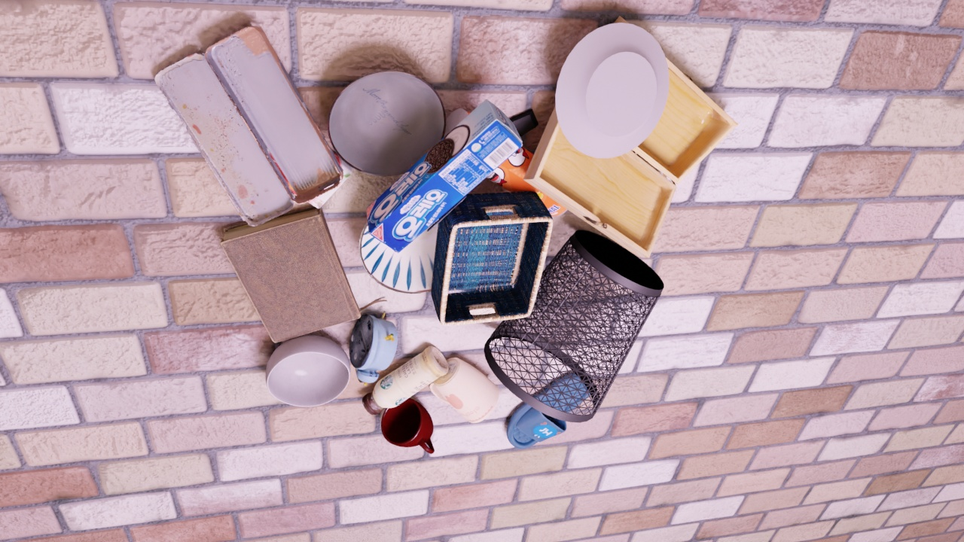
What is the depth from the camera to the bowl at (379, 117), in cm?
90.0
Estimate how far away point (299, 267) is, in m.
1.025
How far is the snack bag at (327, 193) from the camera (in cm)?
92.7
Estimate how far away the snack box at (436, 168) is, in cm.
88.9
